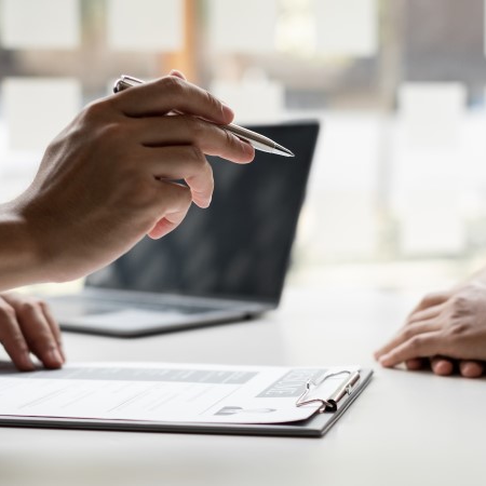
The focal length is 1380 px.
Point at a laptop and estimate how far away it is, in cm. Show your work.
Position in the image: (207, 253)
Edges: (76, 331), (318, 132)
Span in pixels = sqrt((318 - 76)^2 + (331 - 132)^2) = 313 px
True span: about 27.7 cm
Depth = focal length * true span / span in pixels = 1380 * 27.7 / 313 = 122.1 cm
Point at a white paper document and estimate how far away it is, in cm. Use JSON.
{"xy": [123, 393], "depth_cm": 80.6}
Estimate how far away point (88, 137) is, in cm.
80.4
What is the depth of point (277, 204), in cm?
120.0
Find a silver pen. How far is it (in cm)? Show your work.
Position in the image: (231, 126)
Edges: (115, 81), (292, 154)
Span in pixels = sqrt((292 - 115)^2 + (154 - 81)^2) = 191 px
True span: about 11.7 cm
Depth = focal length * true span / span in pixels = 1380 * 11.7 / 191 = 84.5 cm
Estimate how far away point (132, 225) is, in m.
0.803
